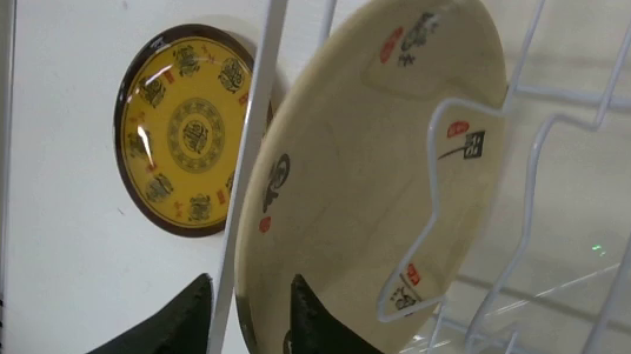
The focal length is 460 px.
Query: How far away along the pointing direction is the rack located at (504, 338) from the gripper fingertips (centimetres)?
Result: 2.5 centimetres
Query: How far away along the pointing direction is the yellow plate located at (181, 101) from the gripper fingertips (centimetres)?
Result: 21.1 centimetres
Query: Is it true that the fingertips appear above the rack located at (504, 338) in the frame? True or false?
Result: True
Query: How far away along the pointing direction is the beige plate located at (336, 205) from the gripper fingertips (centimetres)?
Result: 2.2 centimetres
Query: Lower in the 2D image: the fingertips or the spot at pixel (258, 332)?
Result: The spot at pixel (258, 332)
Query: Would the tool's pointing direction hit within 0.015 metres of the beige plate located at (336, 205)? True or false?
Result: False
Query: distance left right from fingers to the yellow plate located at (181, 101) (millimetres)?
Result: Left 60 millimetres
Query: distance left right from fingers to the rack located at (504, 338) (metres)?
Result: Right 0.127 metres
